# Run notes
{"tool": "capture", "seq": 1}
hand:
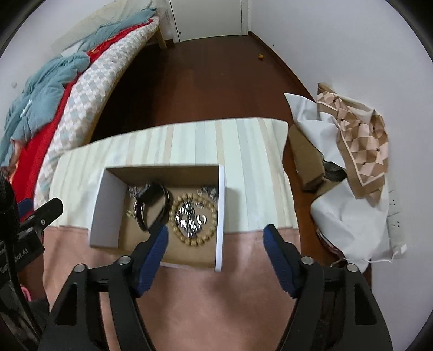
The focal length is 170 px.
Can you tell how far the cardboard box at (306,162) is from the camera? 59.1 cm
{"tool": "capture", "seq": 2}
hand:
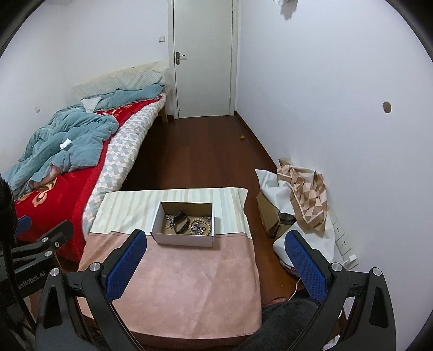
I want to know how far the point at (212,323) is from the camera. 31.1 cm
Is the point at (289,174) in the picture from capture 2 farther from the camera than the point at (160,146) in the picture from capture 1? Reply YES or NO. YES
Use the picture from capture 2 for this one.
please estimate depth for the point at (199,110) 235.3 cm
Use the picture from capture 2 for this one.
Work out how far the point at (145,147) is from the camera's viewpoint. 174.4 cm
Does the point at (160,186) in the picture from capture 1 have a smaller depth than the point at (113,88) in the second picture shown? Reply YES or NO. YES
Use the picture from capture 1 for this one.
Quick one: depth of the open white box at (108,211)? 21.6 cm
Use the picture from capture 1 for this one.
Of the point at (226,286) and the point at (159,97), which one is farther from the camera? The point at (159,97)
